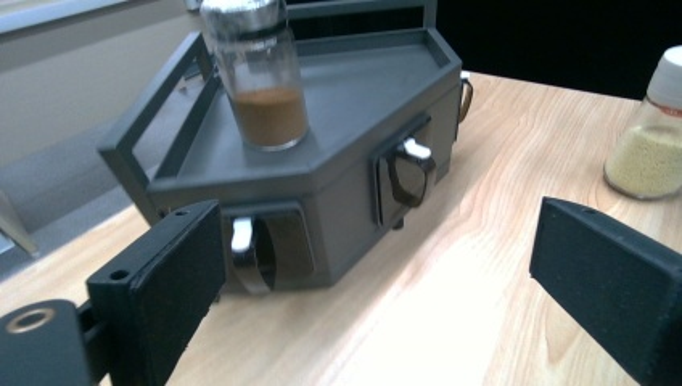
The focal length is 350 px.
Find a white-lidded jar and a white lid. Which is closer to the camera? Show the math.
White-lidded jar: pixel (250, 31), depth ≈ 25.5 cm
White lid: pixel (663, 92), depth ≈ 32.7 cm
Depths: 25.5 < 32.7
Closer: white-lidded jar
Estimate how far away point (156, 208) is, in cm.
26.0
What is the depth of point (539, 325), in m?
0.30
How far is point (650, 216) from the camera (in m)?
0.37
